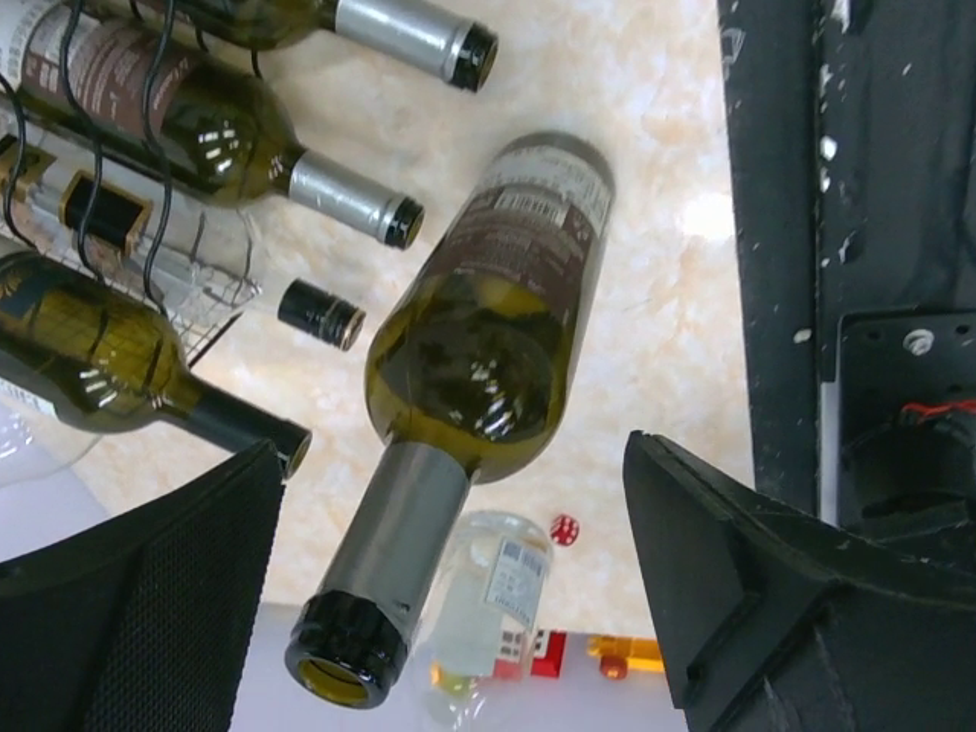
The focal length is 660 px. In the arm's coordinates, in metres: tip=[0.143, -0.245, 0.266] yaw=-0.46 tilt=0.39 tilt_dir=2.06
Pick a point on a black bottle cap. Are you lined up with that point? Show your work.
Black bottle cap: pixel (348, 648)
Spot straight below the gripper: (617, 124)
Error right in the image ≈ -0.016 m
Error up in the image ≈ -0.037 m
Image right, in the arm's axes = (cos(yaw), sin(yaw)) = (cos(-0.46), sin(-0.46)) = (0.896, -0.444)
Image up, in the arm's axes = (-sin(yaw), cos(yaw)) = (0.444, 0.896)
Move = error right × image right + error up × image up = -0.016 × (0.896, -0.444) + (-0.037) × (0.444, 0.896) = (-0.031, -0.026) m
Goal = tip + move = (0.143, -0.245) + (-0.031, -0.026) = (0.112, -0.271) m
Length of the move = √((-0.031)² + (-0.026)²) = 0.040 m
Lined up (within 0.02 m)? 0.040 ≥ 0.02, so no
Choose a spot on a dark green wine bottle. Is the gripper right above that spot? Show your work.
Dark green wine bottle: pixel (218, 122)
Spot straight below the gripper: (617, 124)
Error right in the image ≈ -0.189 m
Error up in the image ≈ 0.006 m
Image right, in the arm's axes = (cos(yaw), sin(yaw)) = (cos(-0.46), sin(-0.46)) = (0.896, -0.444)
Image up, in the arm's axes = (-sin(yaw), cos(yaw)) = (0.444, 0.896)
Move = error right × image right + error up × image up = -0.189 × (0.896, -0.444) + 0.006 × (0.444, 0.896) = (-0.167, 0.089) m
Goal = tip + move = (0.143, -0.245) + (-0.167, 0.089) = (-0.024, -0.156) m
Length of the move = √((-0.167)² + 0.089²) = 0.189 m
Lined up (within 0.02 m)? 0.189 ≥ 0.02, so no
